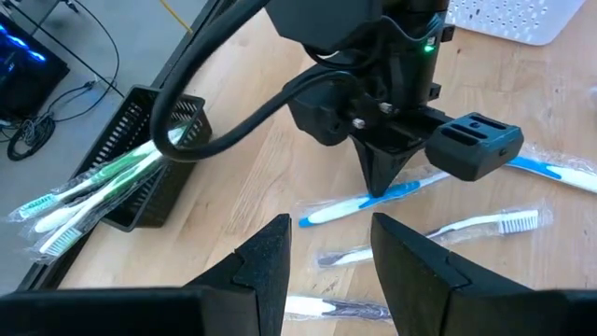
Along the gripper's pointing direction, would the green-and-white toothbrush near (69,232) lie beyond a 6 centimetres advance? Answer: Yep
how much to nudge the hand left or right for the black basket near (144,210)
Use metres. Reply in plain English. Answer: Seen from the wrist camera, the black basket near (144,210) is offset from the fingertips by 0.163 metres to the left.
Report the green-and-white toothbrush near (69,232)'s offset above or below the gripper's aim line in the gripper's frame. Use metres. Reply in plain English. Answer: The up/down offset of the green-and-white toothbrush near (69,232) from the tool axis, in the gripper frame, is 0.096 metres down.
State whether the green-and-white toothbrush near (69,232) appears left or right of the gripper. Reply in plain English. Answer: Relative to the end effector, the green-and-white toothbrush near (69,232) falls on the left.
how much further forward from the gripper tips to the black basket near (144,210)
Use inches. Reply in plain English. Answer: For the fingertips to be even with the black basket near (144,210), the arm must advance 6.4 inches.
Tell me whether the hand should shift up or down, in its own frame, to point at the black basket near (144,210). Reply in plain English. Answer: In the gripper's frame, the vertical direction toward the black basket near (144,210) is down.
